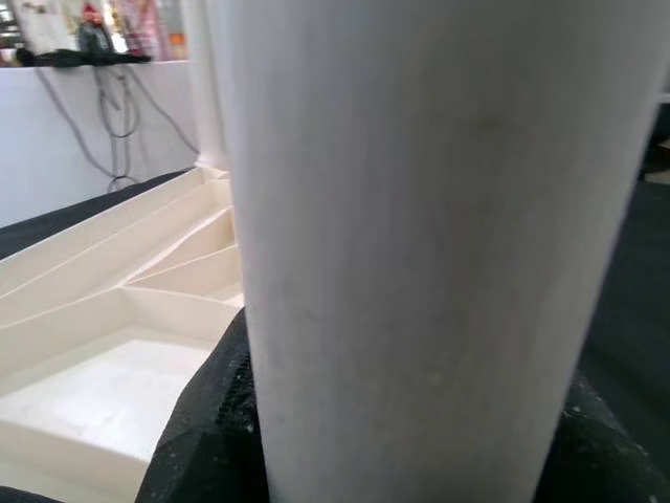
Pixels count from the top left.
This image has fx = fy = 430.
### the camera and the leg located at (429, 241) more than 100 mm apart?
No.

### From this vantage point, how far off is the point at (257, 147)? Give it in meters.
0.049 m.

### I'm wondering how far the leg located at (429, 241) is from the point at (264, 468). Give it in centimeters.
4.5 cm.

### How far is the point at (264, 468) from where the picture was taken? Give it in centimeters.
6.5 cm.

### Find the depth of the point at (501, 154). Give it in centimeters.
4.4 cm.

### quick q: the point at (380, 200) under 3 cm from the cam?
No.

